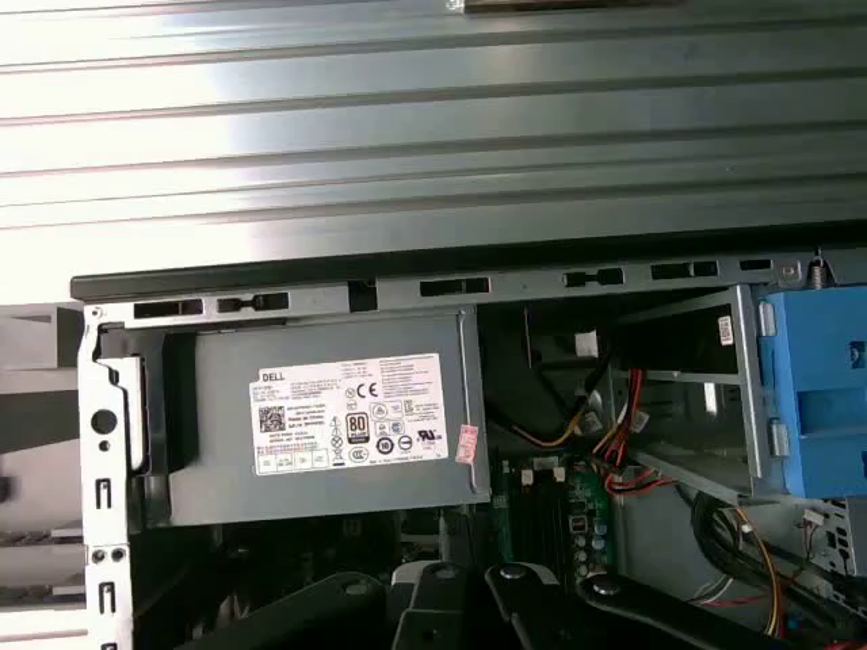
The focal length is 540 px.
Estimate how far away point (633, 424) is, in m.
0.326
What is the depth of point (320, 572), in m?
0.342
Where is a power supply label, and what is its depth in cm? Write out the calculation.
Pixel: (366, 412)
Endpoints: (252, 422), (444, 406)
Span in the image = √((444 − 252)² + (422 − 406)²) = 193 px
Actual span ≈ 7.7 cm
Distance = focal length × actual span ÷ span in the image = 540 × 7.7 ÷ 193 = 21.5 cm
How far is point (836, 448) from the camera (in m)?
0.206
